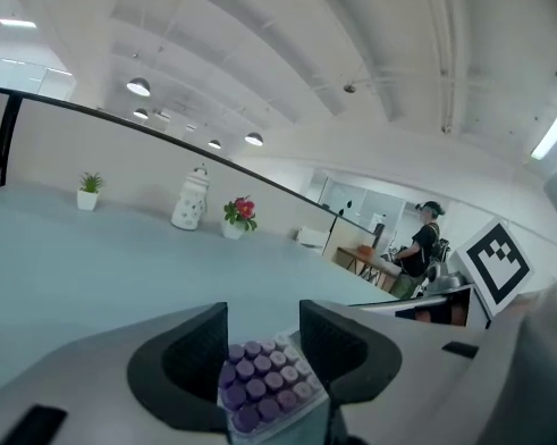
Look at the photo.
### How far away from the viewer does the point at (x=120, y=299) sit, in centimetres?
about 15.2 cm

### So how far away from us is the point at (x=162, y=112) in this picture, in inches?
about 161.7 in

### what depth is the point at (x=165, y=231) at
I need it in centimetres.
about 38.6 cm

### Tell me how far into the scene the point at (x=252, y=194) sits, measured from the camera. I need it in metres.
about 0.743 m

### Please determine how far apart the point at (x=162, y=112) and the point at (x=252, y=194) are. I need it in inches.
about 231.7 in

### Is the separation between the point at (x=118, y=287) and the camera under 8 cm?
no

